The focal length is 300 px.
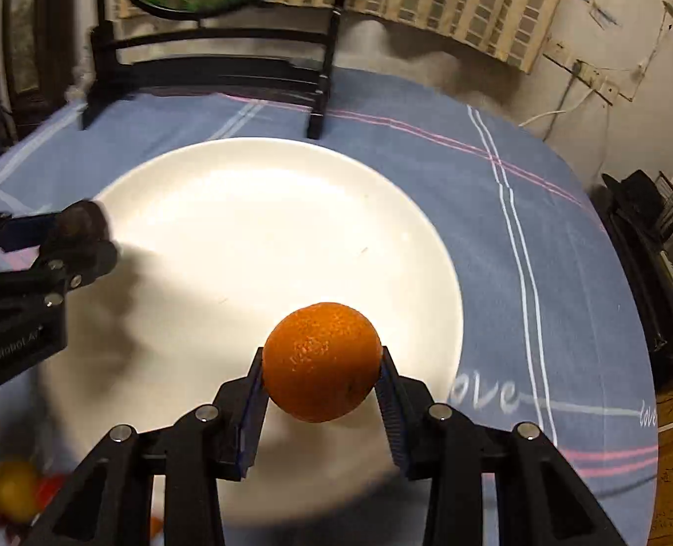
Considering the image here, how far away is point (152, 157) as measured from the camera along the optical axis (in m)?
0.242

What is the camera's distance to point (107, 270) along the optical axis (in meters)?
0.128

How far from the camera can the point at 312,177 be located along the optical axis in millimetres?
222

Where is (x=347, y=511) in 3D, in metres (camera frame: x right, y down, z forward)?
(0.007, 0.117, 0.115)

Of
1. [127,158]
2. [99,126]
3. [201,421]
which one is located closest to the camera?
[201,421]

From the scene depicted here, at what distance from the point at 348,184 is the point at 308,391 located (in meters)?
0.165

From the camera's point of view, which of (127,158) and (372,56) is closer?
(127,158)

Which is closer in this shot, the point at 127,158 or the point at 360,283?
the point at 360,283

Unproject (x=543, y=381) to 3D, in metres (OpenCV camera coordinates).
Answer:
(0.147, 0.075, 0.167)

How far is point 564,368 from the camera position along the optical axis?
17.4 centimetres

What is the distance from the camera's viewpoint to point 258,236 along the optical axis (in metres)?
0.200

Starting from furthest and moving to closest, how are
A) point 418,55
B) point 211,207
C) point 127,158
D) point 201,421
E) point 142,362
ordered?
1. point 418,55
2. point 127,158
3. point 211,207
4. point 142,362
5. point 201,421

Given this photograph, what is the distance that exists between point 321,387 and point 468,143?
14.00 inches

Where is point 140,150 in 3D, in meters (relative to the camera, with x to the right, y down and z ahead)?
(-0.198, -0.127, 0.244)

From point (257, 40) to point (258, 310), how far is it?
1010 millimetres

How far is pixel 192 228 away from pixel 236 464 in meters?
0.174

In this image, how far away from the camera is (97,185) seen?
0.209 meters

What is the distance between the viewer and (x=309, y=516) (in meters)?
0.091

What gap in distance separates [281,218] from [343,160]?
65 millimetres

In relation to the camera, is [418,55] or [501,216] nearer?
[501,216]

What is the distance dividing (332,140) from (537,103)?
2.979ft

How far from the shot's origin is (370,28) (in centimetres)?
70.0

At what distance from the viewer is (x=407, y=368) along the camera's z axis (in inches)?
6.12
